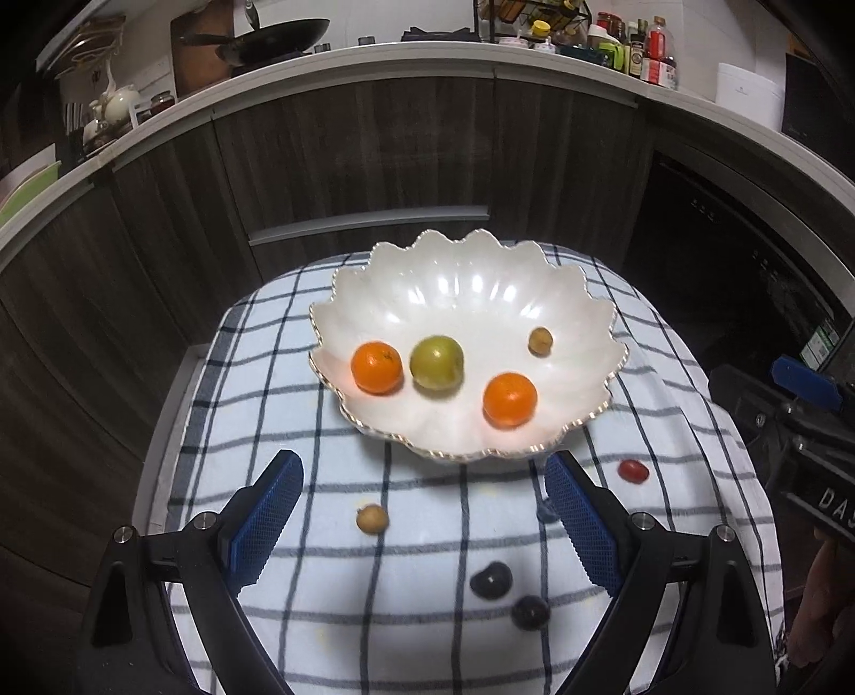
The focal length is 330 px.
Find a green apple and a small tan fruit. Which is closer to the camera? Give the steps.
Green apple: pixel (436, 361), depth ≈ 27.1 cm
Small tan fruit: pixel (540, 341), depth ≈ 30.8 cm
Compare the depths: 27.1 < 30.8
Closer: green apple
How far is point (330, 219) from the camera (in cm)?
68.4
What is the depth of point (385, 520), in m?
0.217
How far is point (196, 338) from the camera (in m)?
0.902
